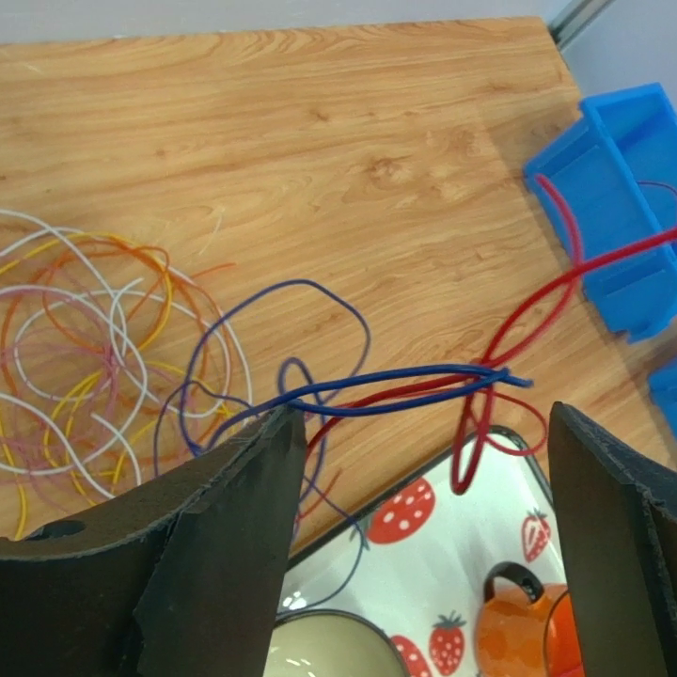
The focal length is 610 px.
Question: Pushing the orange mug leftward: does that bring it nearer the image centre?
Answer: yes

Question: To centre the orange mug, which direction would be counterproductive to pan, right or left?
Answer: left

